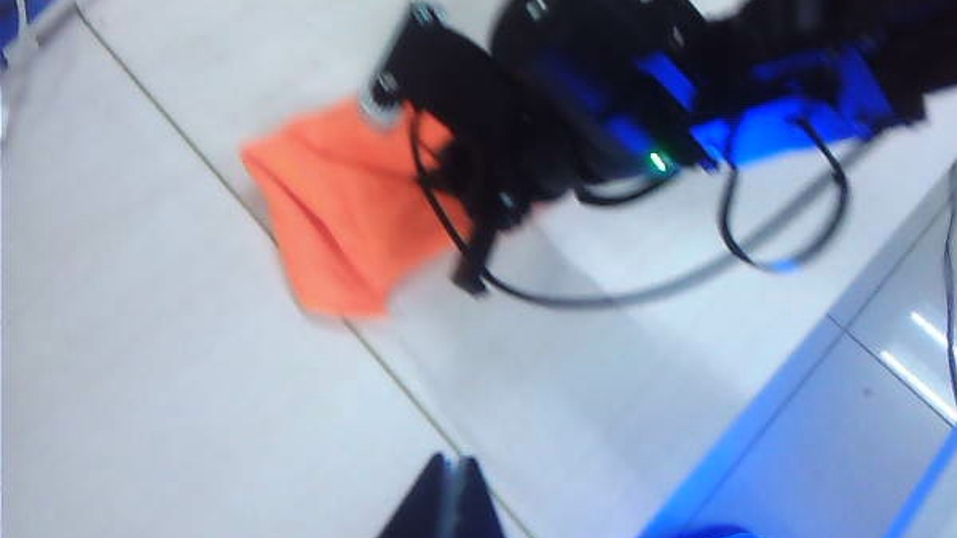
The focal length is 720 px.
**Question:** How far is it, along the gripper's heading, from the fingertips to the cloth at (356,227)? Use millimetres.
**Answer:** 307 mm

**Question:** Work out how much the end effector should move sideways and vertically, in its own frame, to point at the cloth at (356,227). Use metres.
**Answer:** 0.096 m left, 0.162 m down

